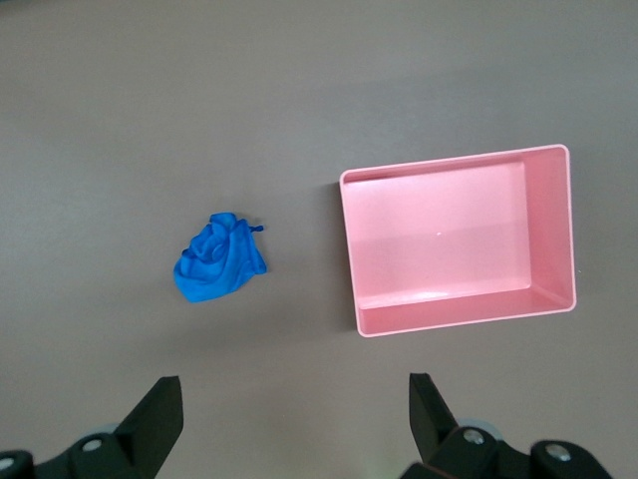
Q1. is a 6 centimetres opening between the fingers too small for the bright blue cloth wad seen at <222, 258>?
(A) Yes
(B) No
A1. A

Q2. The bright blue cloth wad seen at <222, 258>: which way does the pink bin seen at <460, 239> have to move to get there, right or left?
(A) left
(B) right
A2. A

